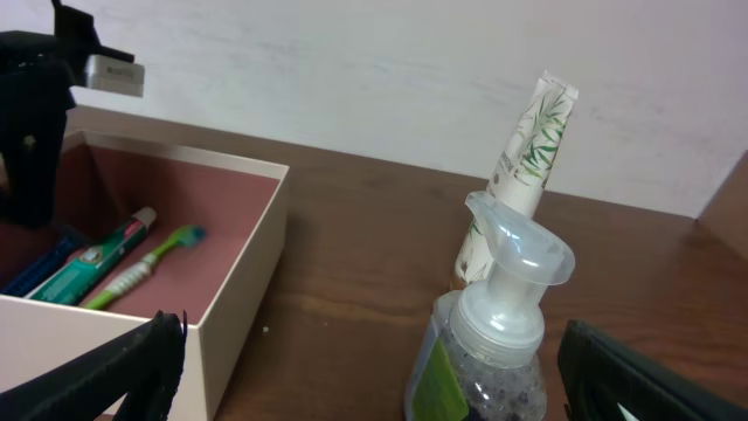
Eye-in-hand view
Input: If a curtain were drawn across the photo starting from the left edge, would the green toothbrush seen at column 185, row 237 be hidden before the centre is? Format: JSON
Output: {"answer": "yes"}
Input: Tap the green toothbrush seen at column 185, row 237 on its left side, camera view. Does the green toothbrush seen at column 185, row 237 end up farther or closer, relative to the green toothpaste tube seen at column 63, row 290? Format: JSON
Output: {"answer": "farther"}
Input: To put the green toothpaste tube seen at column 63, row 290 at the image centre by sliding the object itself, should it move left or right? Format: JSON
Output: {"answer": "right"}
